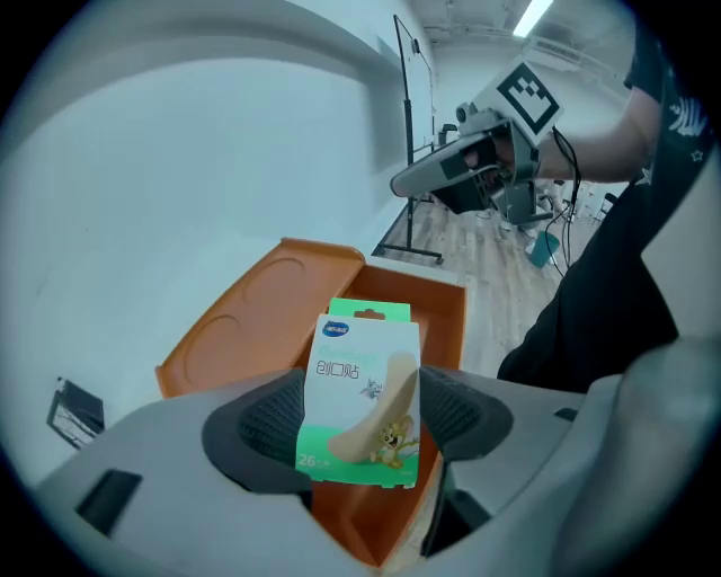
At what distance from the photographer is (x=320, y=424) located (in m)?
0.078

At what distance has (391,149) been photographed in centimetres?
145.5

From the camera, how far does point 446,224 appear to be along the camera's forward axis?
6.751 feet

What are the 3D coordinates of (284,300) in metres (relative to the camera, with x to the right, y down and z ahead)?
(-0.092, 0.015, 0.193)

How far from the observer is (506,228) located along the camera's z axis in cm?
193.6

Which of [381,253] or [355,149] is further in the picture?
[381,253]

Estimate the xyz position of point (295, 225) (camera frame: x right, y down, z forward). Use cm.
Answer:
(-31.9, -30.0, 76.6)

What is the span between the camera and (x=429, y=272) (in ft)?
1.000

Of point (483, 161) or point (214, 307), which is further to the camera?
point (214, 307)

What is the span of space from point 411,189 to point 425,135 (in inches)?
73.64

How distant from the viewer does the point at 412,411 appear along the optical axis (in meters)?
0.081

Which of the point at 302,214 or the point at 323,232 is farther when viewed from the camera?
the point at 323,232

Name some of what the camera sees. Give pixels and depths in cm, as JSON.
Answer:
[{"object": "orange container", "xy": [434, 311], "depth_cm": 23.8}, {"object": "package", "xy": [364, 383], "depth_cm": 8.9}]

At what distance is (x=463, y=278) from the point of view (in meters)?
1.416

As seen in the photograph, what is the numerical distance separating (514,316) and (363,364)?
1602 millimetres

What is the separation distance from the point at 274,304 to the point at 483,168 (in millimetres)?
272

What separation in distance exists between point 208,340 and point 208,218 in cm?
49.5

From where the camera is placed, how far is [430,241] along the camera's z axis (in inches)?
72.07
